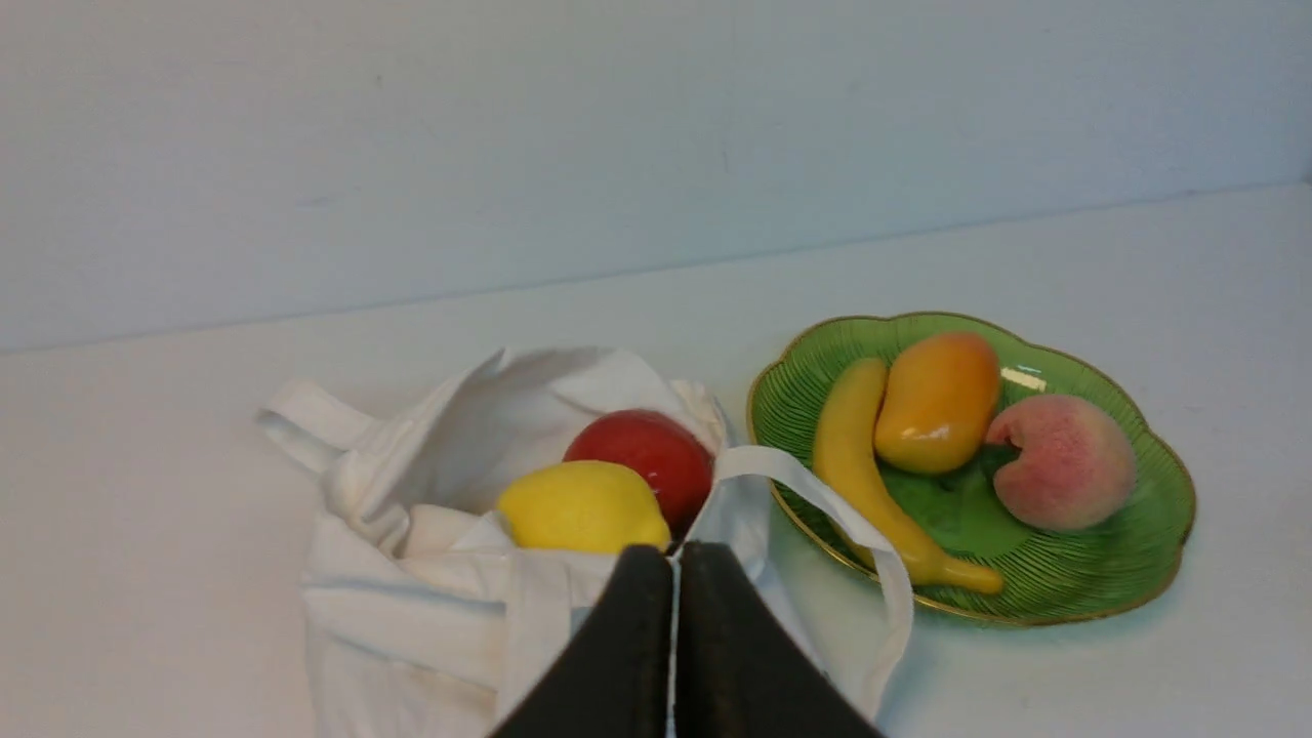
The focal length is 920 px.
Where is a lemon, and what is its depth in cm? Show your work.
Pixel: (580, 505)
Endpoints: (497, 506), (658, 506)
Size in pixels = 658 - 497 = 161 px
True size ~ 7.1 cm
Depth = focal length * true size / size in pixels = 920 * 7.1 / 161 = 40.6 cm
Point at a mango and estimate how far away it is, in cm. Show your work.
Pixel: (945, 380)
Endpoints: (887, 388), (992, 415)
Size in pixels = sqrt((992 - 887)**2 + (415 - 388)**2) = 108 px
True size ~ 6.3 cm
Depth = focal length * true size / size in pixels = 920 * 6.3 / 108 = 53.7 cm
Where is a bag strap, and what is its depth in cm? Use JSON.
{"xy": [312, 423], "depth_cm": 44.9}
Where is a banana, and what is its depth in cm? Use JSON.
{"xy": [845, 467], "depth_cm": 50.0}
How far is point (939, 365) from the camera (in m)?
0.554
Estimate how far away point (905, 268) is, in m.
0.731
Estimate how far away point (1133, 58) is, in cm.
71.1
